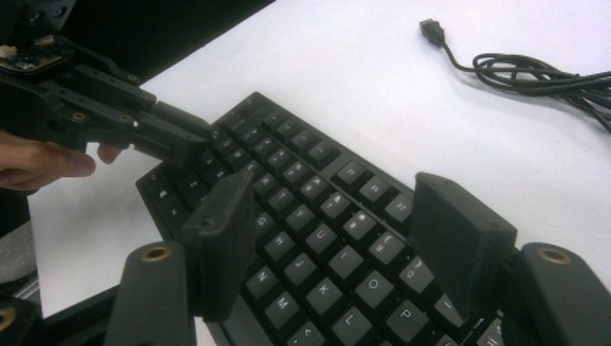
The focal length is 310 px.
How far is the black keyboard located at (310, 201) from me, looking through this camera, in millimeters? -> That's 184 mm.
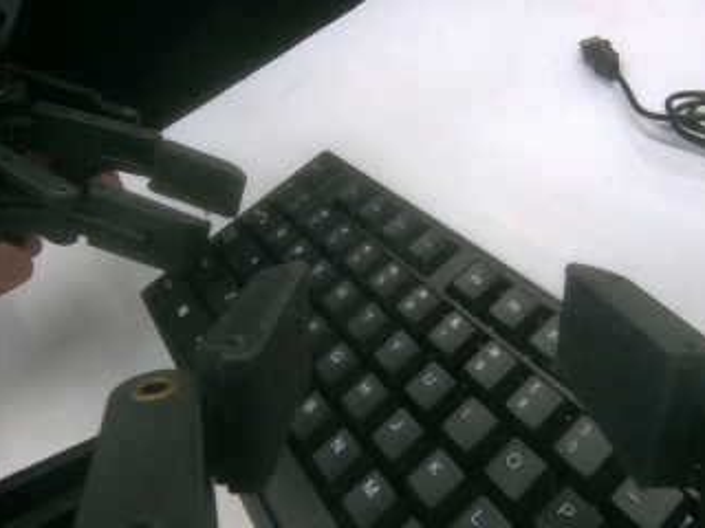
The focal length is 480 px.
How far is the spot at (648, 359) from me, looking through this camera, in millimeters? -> That's 69 mm.
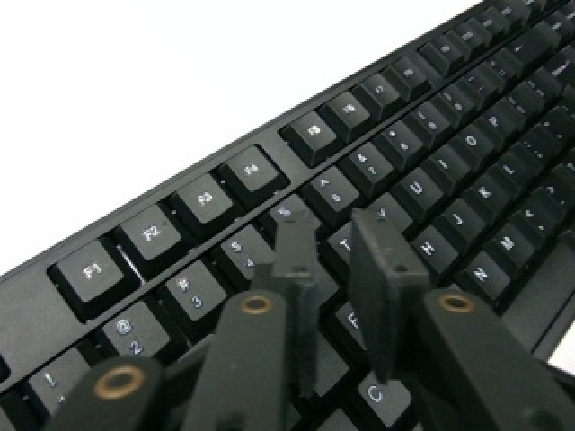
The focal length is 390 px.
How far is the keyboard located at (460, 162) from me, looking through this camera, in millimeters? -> That's 152 mm.
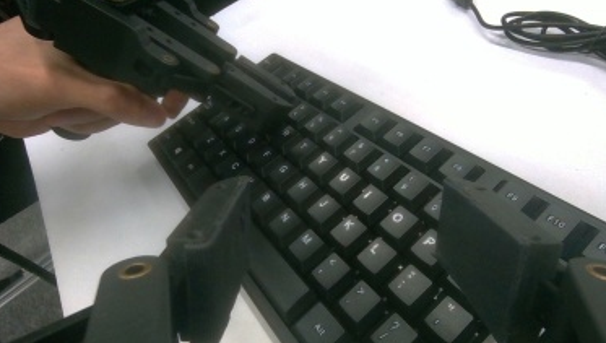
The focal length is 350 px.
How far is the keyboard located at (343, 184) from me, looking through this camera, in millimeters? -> That's 184 mm.
